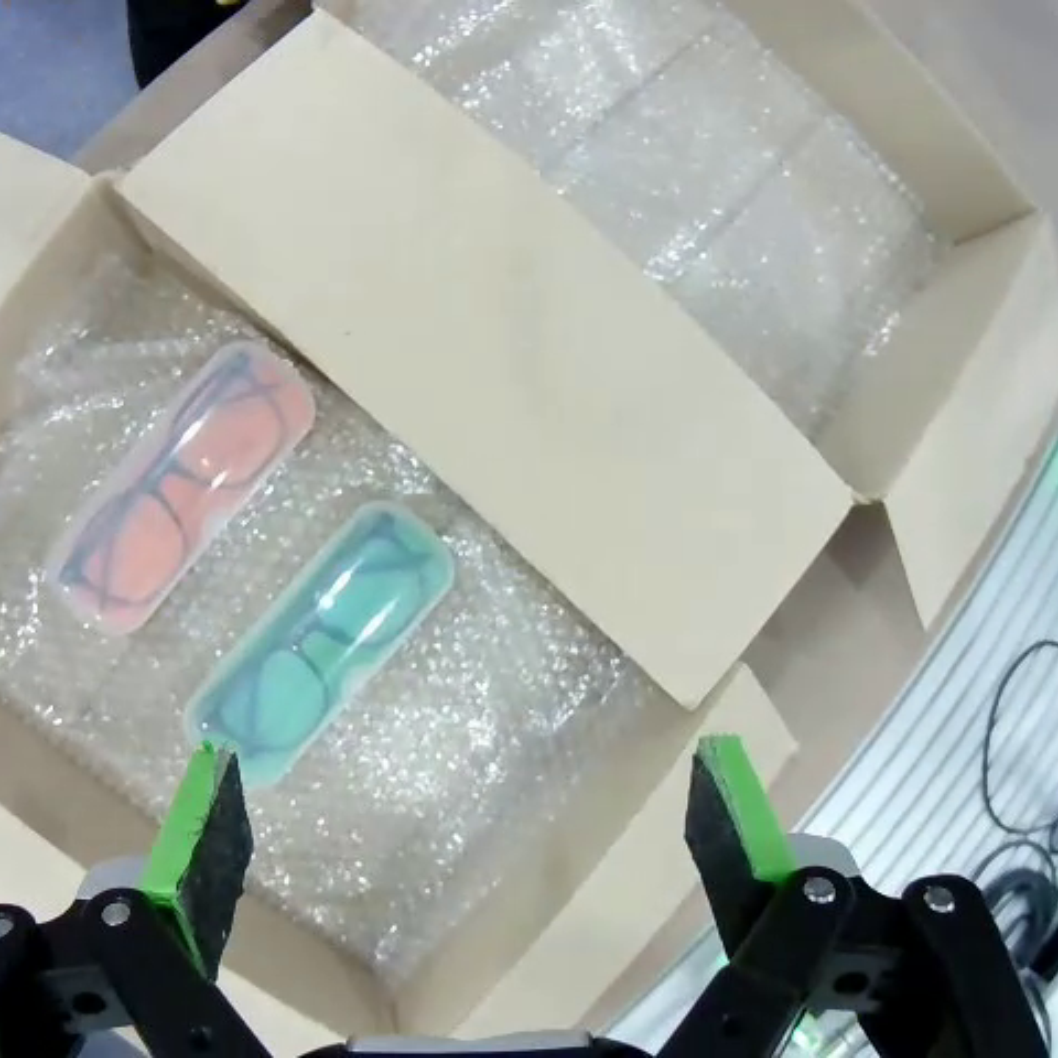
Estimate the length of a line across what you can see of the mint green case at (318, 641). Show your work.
True size: about 6.2 cm
Edge pixels: (274, 601), (364, 683)
Size in the image = sqrt((364 - 274)^2 + (683 - 601)^2) = 122 px
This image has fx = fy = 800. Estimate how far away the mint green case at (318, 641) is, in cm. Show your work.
Depth = focal length * true size / size in the image = 800 * 6.2 / 122 = 40.7 cm
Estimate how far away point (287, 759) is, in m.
0.39
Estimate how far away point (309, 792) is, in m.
0.41
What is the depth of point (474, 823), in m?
0.42
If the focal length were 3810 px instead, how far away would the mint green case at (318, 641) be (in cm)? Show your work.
Depth = focal length * true size / size in the image = 3810 * 6.2 / 122 = 193.6 cm
